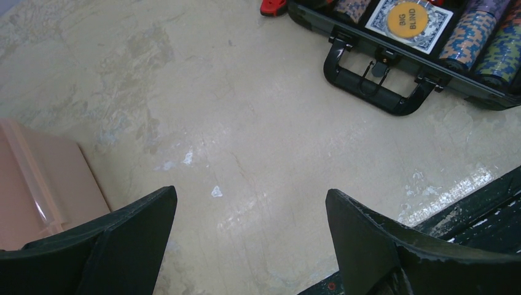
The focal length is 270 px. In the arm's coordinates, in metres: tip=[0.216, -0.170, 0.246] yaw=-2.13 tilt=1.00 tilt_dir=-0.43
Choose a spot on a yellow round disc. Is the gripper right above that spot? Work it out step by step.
Yellow round disc: at (407, 18)
Where the gripper would land: (290, 190)
Error right in the picture ≈ 0.154 m
Error up in the picture ≈ 0.213 m
Picture right, in the arm's axes = (cos(yaw), sin(yaw)) = (cos(-2.13), sin(-2.13)) = (-0.531, -0.848)
Picture up, in the arm's axes = (-sin(yaw), cos(yaw)) = (0.848, -0.531)
Move = error right * picture right + error up * picture up = 0.154 * (-0.531, -0.848) + 0.213 * (0.848, -0.531) = (0.099, -0.244) m
Target = tip + move = (0.216, -0.170) + (0.099, -0.244) = (0.315, -0.414) m
Length of the move = sqrt(0.099^2 + (-0.244)^2) = 0.263 m
Lined up (within 0.02 m)? 0.263 >= 0.02, so no
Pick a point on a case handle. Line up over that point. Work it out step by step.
Case handle: at (397, 104)
Where the gripper would land: (290, 190)
Error right in the picture ≈ 0.143 m
Error up in the picture ≈ 0.112 m
Picture right, in the arm's axes = (cos(yaw), sin(yaw)) = (cos(-2.13), sin(-2.13)) = (-0.531, -0.848)
Picture up, in the arm's axes = (-sin(yaw), cos(yaw)) = (0.848, -0.531)
Move = error right * picture right + error up * picture up = 0.143 * (-0.531, -0.848) + 0.112 * (0.848, -0.531) = (0.019, -0.181) m
Target = tip + move = (0.216, -0.170) + (0.019, -0.181) = (0.235, -0.351) m
Length of the move = sqrt(0.019^2 + (-0.181)^2) = 0.182 m
Lined up already (within 0.02 m)? 0.182 >= 0.02, so no
